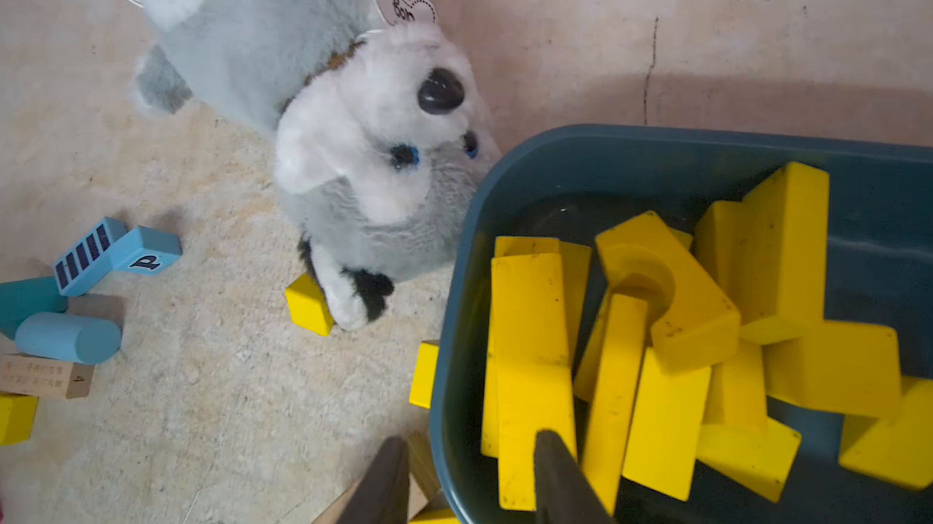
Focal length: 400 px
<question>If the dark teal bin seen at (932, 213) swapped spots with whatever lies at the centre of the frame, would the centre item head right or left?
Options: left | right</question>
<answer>right</answer>
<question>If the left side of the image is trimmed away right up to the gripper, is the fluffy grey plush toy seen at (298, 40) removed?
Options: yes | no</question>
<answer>yes</answer>
